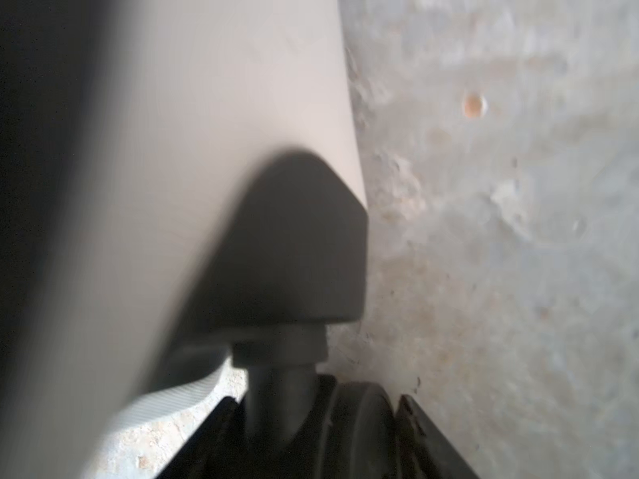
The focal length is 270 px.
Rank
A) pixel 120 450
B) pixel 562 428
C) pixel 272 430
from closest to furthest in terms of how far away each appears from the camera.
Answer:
pixel 272 430, pixel 562 428, pixel 120 450

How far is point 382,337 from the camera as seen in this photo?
0.349ft

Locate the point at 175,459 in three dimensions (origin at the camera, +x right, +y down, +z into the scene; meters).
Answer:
(-0.035, 0.050, 0.060)

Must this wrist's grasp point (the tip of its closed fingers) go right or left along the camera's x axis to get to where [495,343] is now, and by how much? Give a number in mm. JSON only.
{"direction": "right", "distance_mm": 64}

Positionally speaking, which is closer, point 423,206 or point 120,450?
point 423,206

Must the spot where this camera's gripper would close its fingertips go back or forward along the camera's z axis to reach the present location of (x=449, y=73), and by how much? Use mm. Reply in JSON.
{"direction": "forward", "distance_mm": 26}

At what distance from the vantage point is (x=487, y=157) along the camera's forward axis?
0.104 m

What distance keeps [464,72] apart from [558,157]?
0.047 m

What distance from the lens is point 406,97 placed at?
12.2cm

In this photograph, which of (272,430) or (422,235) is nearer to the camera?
(272,430)

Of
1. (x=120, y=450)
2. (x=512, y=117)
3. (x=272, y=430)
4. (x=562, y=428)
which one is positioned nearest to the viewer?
(x=272, y=430)

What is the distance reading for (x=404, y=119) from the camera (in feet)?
0.396

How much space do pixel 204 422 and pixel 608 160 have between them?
14.4 cm

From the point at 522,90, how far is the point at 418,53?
0.146 ft

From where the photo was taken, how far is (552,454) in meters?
0.080

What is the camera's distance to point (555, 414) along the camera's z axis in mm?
81

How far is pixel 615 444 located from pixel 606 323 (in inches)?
1.23

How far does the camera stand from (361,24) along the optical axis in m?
0.140

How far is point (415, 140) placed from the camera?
0.384ft

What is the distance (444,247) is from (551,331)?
1.57 inches

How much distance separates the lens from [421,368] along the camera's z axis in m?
0.099

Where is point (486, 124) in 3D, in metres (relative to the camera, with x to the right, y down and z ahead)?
(0.063, -0.040, 0.107)

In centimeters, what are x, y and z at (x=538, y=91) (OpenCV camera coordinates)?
(7.7, -4.8, 10.2)

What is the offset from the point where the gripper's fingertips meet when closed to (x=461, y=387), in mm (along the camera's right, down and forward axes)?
(54, -8, 2)

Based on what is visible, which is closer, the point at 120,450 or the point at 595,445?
the point at 595,445

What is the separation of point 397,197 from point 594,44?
0.249ft

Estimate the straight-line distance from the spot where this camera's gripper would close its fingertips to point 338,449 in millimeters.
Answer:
34
